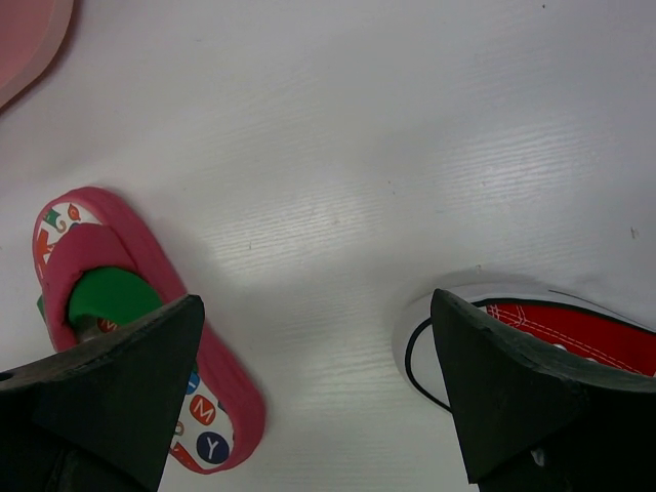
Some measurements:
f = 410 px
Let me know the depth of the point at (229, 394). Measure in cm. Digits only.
29.2
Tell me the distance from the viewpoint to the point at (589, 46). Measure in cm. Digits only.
24.2
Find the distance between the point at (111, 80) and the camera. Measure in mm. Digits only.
337
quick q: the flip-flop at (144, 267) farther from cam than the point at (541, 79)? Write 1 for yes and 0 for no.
1
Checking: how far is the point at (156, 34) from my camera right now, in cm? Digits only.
32.2
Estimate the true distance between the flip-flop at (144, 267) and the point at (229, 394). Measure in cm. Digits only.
11.4
